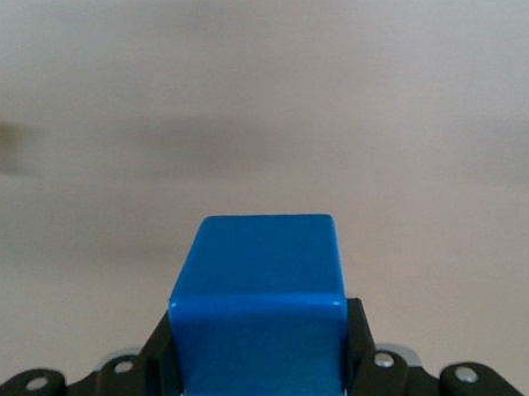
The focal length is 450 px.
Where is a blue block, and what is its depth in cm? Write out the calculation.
Pixel: (258, 304)
Opposite edges: (170, 320), (345, 320)
Apparent size = 345 - 170 = 175 px
Actual size ≈ 5.0 cm
Depth = focal length * actual size / apparent size = 450 * 5.0 / 175 = 12.9 cm
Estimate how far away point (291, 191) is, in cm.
40.3
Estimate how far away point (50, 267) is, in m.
0.46
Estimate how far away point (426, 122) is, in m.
0.37
